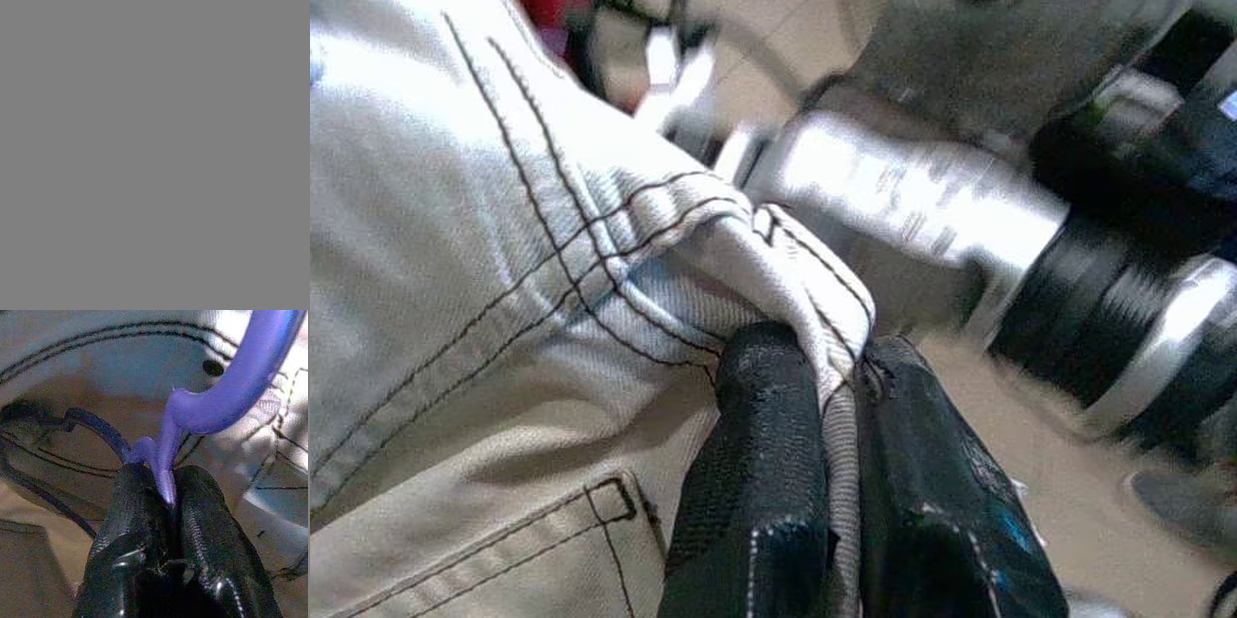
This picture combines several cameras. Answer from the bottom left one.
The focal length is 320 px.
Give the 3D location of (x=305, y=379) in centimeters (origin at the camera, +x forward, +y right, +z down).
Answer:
(8.6, 4.0, -2.3)

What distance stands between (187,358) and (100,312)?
3.2cm

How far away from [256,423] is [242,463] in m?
0.021

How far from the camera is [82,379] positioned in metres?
0.112

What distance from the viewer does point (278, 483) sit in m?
0.113

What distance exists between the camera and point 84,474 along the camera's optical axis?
6.53 inches

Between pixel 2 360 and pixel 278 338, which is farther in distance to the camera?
pixel 2 360

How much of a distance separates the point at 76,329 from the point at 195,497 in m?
0.060

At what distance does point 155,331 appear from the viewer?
0.098 meters

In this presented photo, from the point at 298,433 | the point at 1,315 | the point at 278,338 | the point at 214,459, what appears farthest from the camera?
the point at 214,459

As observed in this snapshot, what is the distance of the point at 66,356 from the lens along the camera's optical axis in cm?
10.0

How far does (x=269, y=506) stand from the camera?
125 mm

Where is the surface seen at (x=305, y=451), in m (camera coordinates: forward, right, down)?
(0.099, 0.046, -0.004)

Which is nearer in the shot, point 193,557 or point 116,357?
point 193,557

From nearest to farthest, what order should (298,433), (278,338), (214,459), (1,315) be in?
(278,338) < (1,315) < (298,433) < (214,459)

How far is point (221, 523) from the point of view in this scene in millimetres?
70

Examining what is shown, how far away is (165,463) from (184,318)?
1.89 inches

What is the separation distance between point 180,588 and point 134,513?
0.057ft

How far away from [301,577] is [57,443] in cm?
12.1

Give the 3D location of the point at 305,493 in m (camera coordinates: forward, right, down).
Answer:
(0.110, 0.051, 0.010)

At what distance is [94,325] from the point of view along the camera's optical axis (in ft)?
0.302

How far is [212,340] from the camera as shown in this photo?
9.6cm

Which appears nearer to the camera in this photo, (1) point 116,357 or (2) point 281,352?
(2) point 281,352
